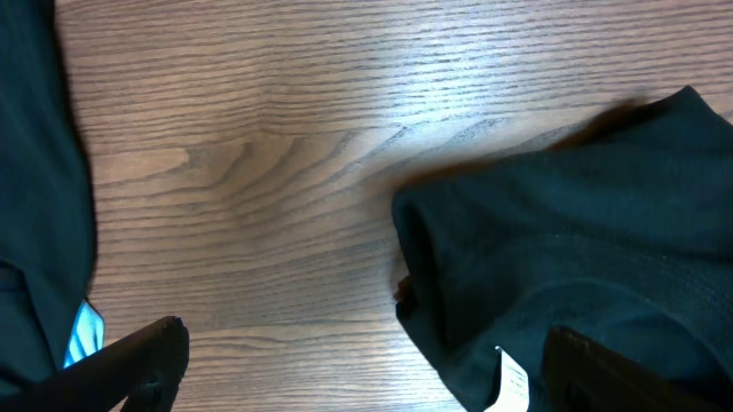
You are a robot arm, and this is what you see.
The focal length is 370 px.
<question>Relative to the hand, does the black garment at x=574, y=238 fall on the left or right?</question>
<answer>right</answer>
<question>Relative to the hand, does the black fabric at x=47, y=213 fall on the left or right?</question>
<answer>left</answer>
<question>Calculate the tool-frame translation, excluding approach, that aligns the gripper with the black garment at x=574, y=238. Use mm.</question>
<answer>right 130 mm, then down 48 mm</answer>
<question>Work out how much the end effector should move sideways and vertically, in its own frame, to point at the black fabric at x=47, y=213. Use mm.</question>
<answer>left 188 mm, then down 27 mm</answer>
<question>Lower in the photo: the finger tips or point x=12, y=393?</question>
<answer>point x=12, y=393</answer>
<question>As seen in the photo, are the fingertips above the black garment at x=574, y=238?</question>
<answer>no</answer>
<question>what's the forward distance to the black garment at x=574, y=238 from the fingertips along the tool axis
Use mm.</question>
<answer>about 129 mm</answer>
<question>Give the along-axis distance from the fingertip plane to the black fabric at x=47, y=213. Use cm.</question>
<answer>about 12.2 cm</answer>
